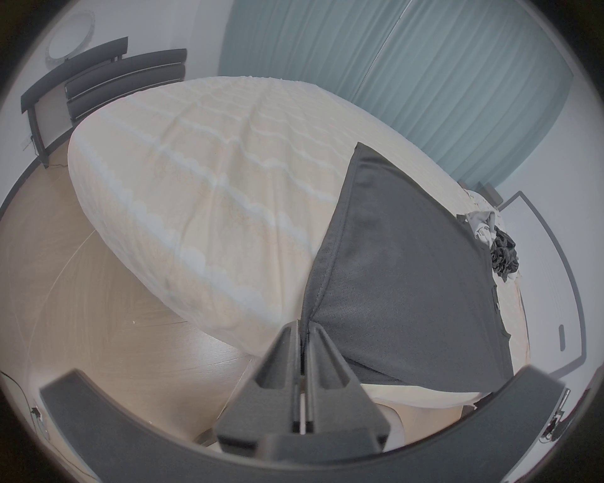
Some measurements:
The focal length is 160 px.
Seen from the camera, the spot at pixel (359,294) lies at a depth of 14 centimetres.
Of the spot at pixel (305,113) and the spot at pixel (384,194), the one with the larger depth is the spot at pixel (305,113).
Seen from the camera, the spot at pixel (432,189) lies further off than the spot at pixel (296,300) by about 33 centimetres.
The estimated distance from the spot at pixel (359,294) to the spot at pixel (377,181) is 21 centimetres.
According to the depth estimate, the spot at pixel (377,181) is 26 centimetres from the camera.
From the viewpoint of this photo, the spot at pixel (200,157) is 16 centimetres away.
